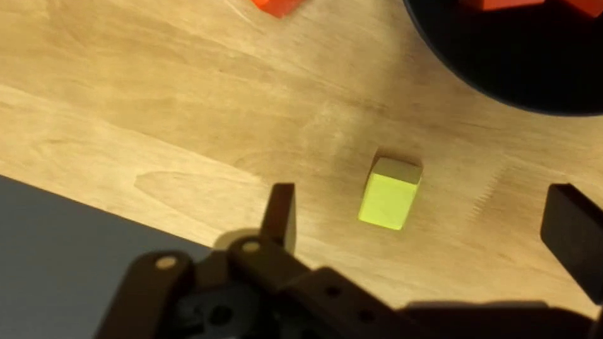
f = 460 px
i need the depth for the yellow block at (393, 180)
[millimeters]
roughly 270 mm
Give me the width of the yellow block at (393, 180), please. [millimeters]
roughly 28 mm
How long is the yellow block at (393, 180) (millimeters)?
roughly 42 mm
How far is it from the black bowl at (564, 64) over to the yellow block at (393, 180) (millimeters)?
roughly 107 mm
